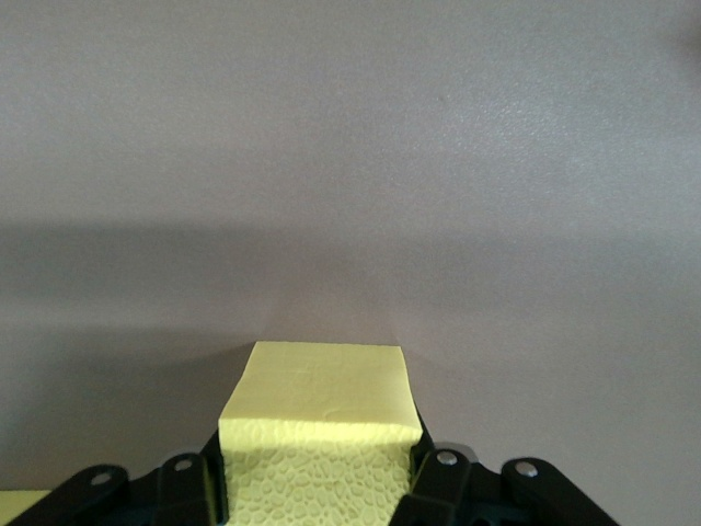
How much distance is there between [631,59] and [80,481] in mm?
227

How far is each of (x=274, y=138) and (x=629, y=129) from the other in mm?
140

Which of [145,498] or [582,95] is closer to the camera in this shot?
[145,498]

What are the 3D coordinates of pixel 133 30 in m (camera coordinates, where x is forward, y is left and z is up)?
(0.154, 0.081, 0.086)

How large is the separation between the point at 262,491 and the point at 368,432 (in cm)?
3.5

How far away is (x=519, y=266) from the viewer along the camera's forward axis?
0.573ft

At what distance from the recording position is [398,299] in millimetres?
174

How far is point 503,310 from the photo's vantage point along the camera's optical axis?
178 millimetres

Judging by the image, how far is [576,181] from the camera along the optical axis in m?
0.17

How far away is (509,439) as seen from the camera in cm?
18.8

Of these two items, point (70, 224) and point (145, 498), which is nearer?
point (145, 498)

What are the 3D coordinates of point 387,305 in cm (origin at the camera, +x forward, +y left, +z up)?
(17.4, -1.4, -1.7)

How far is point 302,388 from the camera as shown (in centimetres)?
13.9

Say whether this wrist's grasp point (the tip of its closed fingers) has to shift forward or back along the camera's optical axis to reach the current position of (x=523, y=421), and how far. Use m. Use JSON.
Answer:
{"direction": "forward", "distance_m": 0.023}

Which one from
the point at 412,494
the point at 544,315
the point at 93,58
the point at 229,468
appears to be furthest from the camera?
the point at 544,315

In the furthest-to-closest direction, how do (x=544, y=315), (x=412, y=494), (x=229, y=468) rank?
1. (x=544, y=315)
2. (x=229, y=468)
3. (x=412, y=494)

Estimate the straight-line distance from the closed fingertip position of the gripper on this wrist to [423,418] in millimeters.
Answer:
47

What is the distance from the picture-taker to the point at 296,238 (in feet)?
0.55

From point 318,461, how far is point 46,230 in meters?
0.14

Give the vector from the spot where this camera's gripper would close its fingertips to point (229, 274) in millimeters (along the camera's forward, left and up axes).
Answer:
(6, 39, 56)

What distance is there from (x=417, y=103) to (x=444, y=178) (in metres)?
0.03

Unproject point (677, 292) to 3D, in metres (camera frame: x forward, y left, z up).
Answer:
(0.180, -0.139, -0.012)

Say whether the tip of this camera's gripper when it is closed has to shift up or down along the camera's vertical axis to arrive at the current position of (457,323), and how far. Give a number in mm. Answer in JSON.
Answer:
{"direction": "up", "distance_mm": 35}

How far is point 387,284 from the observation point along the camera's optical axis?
0.567 ft

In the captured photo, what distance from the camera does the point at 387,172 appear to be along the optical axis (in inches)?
6.51

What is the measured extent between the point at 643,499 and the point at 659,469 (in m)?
0.02
